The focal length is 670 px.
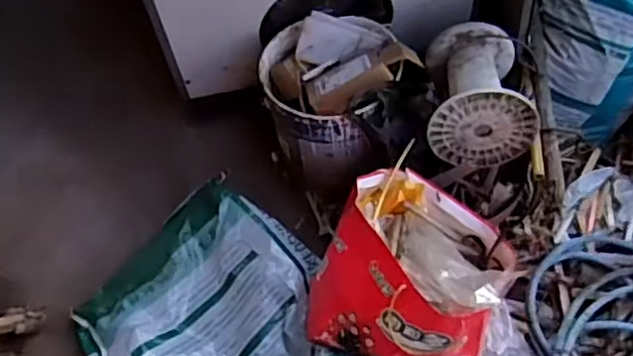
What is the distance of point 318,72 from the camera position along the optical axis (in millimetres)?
1477

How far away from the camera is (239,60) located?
5.209ft

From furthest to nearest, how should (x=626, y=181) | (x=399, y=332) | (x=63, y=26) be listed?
(x=63, y=26) → (x=626, y=181) → (x=399, y=332)

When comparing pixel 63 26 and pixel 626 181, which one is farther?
pixel 63 26

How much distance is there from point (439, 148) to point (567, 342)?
45.3 cm

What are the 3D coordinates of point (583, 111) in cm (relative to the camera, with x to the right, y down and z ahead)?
(61.6, -15.4, 153.6)

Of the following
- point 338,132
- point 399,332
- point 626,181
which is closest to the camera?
point 399,332

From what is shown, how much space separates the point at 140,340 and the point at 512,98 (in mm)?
892

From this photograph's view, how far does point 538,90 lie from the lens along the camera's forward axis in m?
1.482

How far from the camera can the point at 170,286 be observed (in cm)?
146.3

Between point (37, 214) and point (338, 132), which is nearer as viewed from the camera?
point (338, 132)

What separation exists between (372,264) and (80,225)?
0.812 meters

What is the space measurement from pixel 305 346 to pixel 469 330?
0.331 m

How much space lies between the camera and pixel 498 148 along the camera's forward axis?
139.0cm

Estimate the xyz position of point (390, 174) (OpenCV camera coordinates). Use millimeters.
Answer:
(150, -9, 1357)

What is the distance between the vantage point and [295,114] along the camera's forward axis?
1.389 meters

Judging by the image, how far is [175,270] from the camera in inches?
58.13

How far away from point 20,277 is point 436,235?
37.48 inches

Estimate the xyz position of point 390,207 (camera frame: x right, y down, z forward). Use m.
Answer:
(0.146, 0.057, 1.323)

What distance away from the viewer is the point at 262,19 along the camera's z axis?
4.883ft

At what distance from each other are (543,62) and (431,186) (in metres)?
0.479

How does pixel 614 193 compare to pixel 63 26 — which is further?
pixel 63 26

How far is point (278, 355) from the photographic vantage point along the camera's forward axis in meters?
1.369
